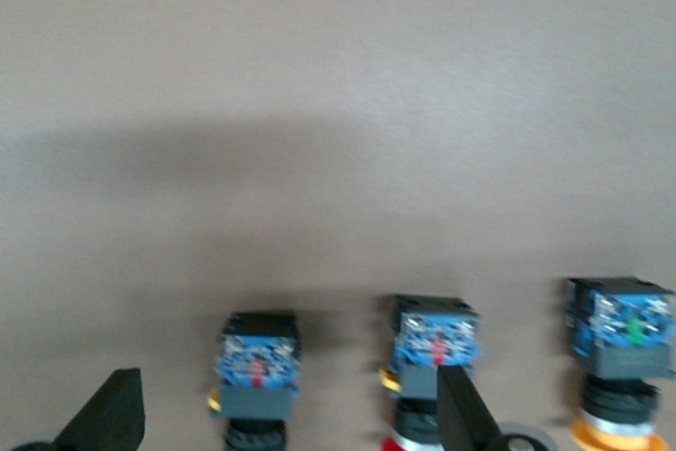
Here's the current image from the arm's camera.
> In the wrist camera image, does the gripper need to move up or down to point straight at the red-capped button at (424, 399)?
down
> Depth of the yellow-capped button at (620, 372) from the viewer (millimetres)? Leave out the unit.
216
> Along the approach direction, how far is the red-capped button at (424, 399) past the fingertips (millimetres)? Leave out the unit.
54
> can u tell if the red-capped button at (424, 399) is left or right of gripper
right
> From the wrist camera, does the yellow-capped button at (620, 372) show up left or right of the gripper?
right
